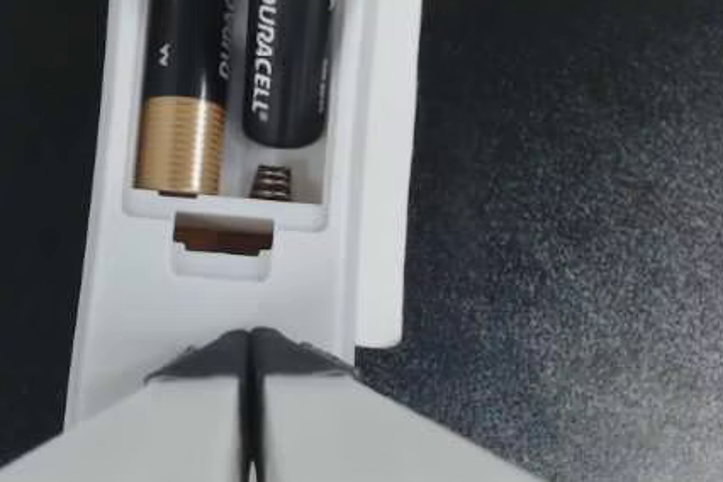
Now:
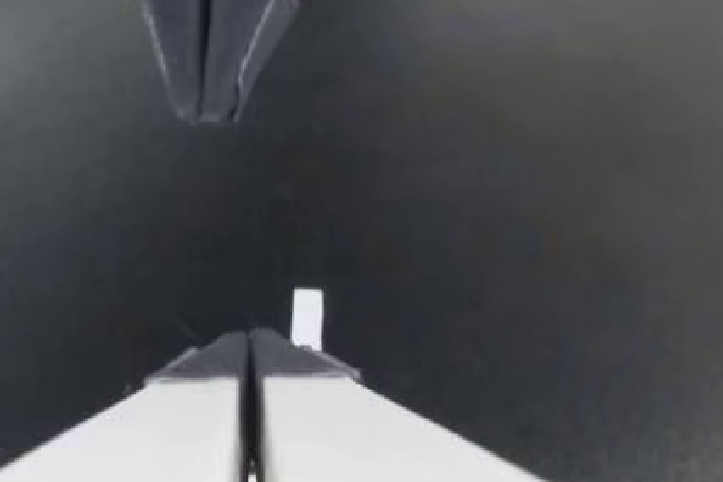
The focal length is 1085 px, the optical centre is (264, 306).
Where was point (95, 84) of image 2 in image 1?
out of view
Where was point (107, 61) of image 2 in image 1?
out of view
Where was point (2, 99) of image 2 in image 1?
out of view
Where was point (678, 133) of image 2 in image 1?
out of view
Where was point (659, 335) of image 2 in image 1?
out of view
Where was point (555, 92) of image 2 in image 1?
out of view
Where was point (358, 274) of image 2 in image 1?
out of view
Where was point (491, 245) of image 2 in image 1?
out of view
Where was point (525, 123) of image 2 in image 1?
out of view
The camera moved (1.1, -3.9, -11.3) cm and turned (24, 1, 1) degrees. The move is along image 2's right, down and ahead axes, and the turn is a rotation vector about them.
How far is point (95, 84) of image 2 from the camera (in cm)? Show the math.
Match in image 1: out of view, so can't triangulate
Depth ≈ 39.5 cm
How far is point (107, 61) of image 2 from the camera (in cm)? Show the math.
Match in image 1: out of view, so can't triangulate
Depth ≈ 39.9 cm
